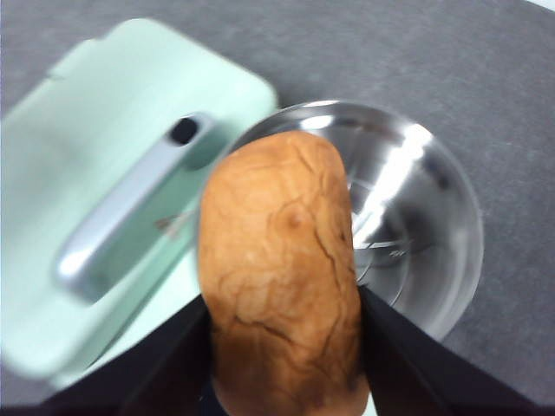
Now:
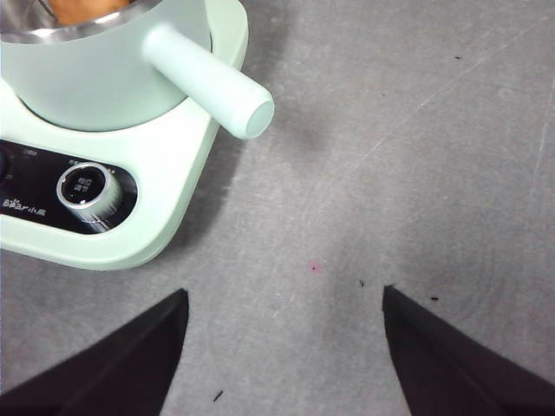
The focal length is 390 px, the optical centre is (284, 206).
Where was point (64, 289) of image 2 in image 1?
out of view
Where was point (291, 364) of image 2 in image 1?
out of view
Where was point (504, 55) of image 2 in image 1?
out of view
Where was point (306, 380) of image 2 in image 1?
out of view
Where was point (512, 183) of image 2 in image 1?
out of view
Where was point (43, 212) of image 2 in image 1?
out of view
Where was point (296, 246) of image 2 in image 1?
out of view
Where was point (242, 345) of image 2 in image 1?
out of view
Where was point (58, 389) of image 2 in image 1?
on the gripper
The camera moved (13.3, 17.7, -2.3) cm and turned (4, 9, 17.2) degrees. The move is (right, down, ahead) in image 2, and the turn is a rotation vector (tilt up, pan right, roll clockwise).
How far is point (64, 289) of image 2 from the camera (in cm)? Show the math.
In image 1: out of view, so can't triangulate
Estimated depth ≈ 28.9 cm
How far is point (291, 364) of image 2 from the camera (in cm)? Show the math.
In image 1: out of view, so can't triangulate
Estimated depth ≈ 26.9 cm
